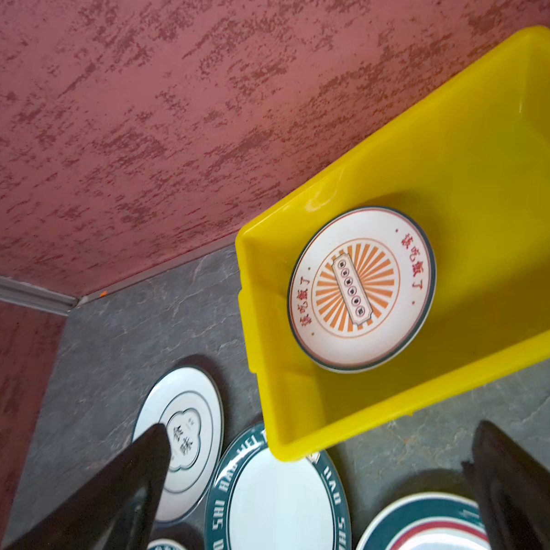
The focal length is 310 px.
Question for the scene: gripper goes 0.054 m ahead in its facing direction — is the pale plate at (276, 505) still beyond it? Yes.
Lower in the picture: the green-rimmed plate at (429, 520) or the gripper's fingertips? In the picture, the green-rimmed plate at (429, 520) appears lower than the gripper's fingertips.
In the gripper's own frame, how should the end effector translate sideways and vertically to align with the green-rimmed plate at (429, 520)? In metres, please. It's 0.098 m to the right and 0.208 m down in the gripper's frame.
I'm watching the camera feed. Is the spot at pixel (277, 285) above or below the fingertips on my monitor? The spot at pixel (277, 285) appears above the fingertips in the image.
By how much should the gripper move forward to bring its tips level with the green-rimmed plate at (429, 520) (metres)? 0.080 m forward.
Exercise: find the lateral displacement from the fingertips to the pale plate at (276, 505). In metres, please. Just about 0.039 m to the left.
